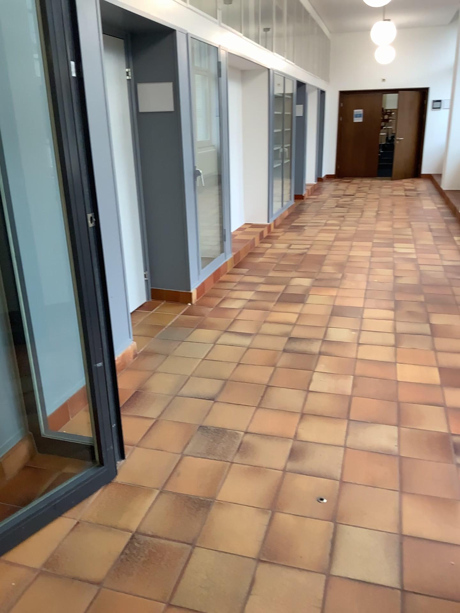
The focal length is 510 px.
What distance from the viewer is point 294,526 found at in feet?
6.50

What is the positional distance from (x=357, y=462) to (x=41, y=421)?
152 cm

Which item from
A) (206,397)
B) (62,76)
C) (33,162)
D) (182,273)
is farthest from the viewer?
(182,273)

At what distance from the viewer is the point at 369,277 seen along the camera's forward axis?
4.94 metres

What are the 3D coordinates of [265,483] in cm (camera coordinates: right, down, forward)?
(16, 81, 223)

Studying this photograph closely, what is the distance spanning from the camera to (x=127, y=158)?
415 cm

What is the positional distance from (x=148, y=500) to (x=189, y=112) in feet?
10.1

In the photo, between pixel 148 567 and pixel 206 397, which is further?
pixel 206 397

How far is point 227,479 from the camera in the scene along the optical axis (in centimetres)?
227

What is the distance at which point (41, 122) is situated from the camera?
224 cm

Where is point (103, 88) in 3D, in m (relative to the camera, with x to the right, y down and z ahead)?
(-0.73, -1.22, 2.94)

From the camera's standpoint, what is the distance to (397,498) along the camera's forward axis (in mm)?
2113

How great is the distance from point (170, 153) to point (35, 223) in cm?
195

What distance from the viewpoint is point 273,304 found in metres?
4.38

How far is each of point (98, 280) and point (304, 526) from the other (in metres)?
1.29

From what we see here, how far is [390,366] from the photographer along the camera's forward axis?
3.25 metres

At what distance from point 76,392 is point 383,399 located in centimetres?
172

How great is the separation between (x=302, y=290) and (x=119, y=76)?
7.74 ft

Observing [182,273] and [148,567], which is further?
[182,273]

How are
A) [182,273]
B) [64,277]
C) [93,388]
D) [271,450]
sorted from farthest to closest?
[182,273] > [64,277] > [271,450] > [93,388]

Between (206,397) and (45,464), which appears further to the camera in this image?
(206,397)

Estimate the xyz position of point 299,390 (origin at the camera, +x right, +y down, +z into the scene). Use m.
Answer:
(0.42, 0.53, 3.00)

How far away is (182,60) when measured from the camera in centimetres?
392
